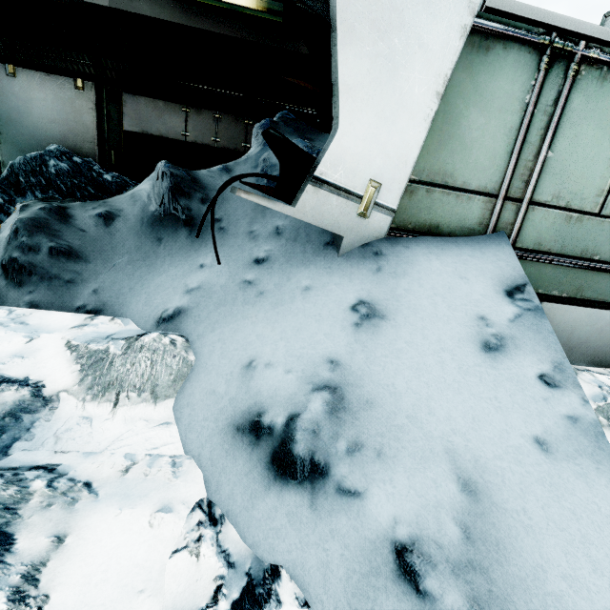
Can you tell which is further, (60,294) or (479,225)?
(60,294)

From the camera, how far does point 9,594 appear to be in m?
0.92

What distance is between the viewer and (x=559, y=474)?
3.96 ft

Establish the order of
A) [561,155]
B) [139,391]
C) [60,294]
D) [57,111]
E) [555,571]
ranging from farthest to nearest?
[57,111]
[60,294]
[561,155]
[139,391]
[555,571]

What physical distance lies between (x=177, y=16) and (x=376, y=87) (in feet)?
12.6

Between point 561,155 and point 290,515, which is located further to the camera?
point 561,155

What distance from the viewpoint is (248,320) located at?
7.05ft

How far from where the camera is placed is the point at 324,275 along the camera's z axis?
2.26 meters

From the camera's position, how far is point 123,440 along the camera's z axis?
5.14 feet

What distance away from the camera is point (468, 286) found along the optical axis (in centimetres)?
205

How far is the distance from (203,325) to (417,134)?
207 centimetres

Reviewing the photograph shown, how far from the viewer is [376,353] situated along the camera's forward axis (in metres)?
1.73

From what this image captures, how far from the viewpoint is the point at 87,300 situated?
8.71ft

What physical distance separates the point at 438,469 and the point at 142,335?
1.82 metres

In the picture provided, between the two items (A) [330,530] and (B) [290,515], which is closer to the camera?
(A) [330,530]

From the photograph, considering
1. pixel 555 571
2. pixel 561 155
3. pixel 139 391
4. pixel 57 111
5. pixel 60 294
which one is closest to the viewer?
pixel 555 571

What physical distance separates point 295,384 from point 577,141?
9.26 ft

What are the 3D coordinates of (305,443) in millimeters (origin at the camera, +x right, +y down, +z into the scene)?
(2, 589, 1295)

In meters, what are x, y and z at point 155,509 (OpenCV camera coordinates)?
(-0.62, 0.85, 1.26)

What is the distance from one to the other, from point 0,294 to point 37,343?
1.27 m

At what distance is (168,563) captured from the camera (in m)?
1.14

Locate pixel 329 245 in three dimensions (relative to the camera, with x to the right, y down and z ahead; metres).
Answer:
(0.19, -0.47, 2.43)

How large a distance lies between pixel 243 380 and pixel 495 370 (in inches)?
53.0
